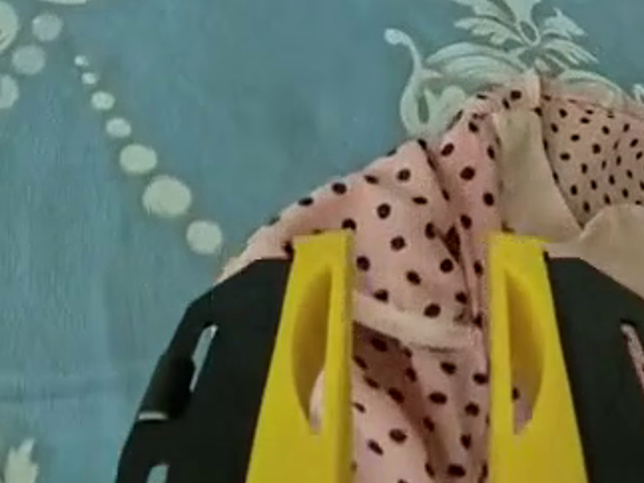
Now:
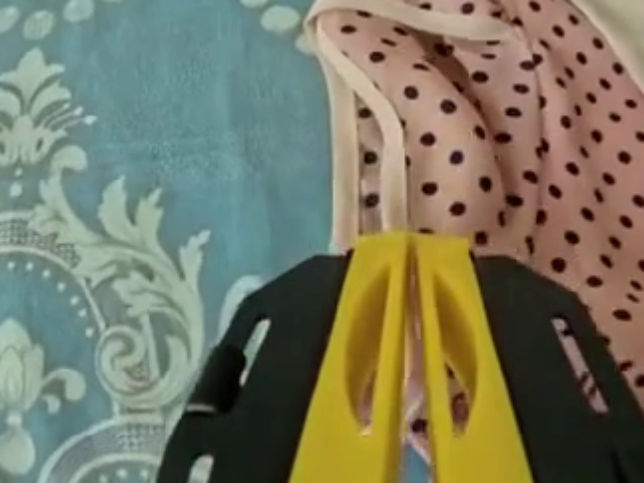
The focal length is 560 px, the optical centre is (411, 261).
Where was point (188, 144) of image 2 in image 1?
[61, 380]
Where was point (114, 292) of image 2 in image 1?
out of view
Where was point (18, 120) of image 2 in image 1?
out of view
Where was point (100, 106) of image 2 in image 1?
out of view
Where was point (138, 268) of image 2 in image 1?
out of view
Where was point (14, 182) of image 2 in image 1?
out of view
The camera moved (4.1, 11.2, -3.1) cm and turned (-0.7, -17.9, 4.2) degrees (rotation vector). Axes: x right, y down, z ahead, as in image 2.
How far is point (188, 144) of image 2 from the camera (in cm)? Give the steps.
Same point in image 1: (61, 380)
Lens distortion: too large to triangulate
Estimated depth ≈ 26.6 cm
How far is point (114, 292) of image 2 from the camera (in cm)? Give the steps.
Same point in image 1: out of view, so can't triangulate
Estimated depth ≈ 23.5 cm
